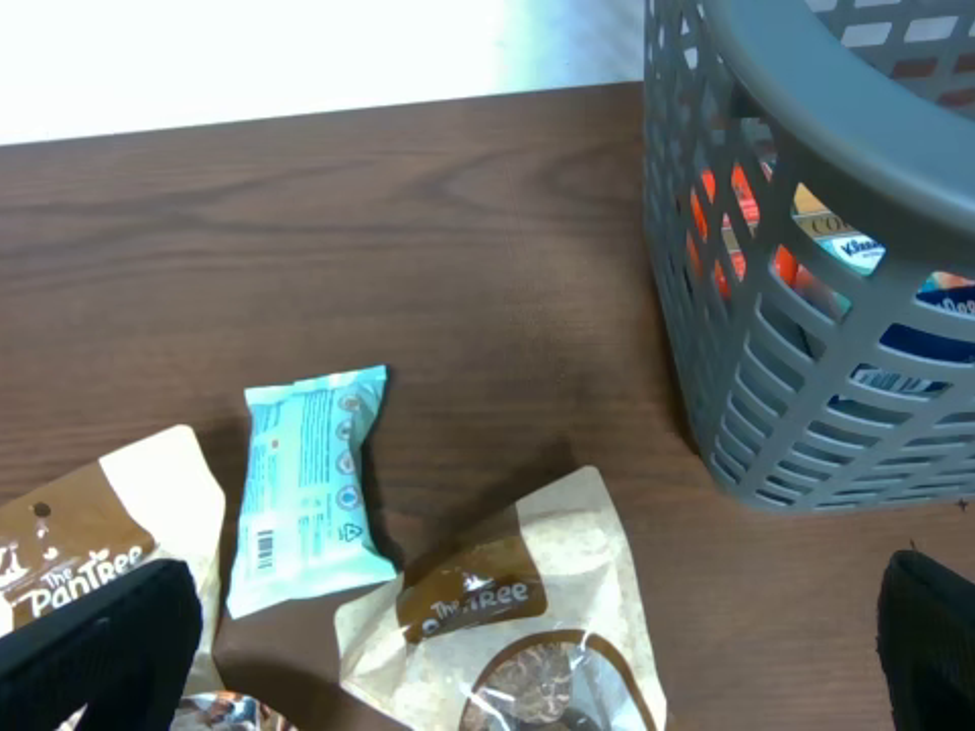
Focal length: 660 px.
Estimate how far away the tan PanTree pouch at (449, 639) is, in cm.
31.3
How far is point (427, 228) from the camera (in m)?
0.473
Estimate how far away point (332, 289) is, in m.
0.450
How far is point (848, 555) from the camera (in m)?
0.342
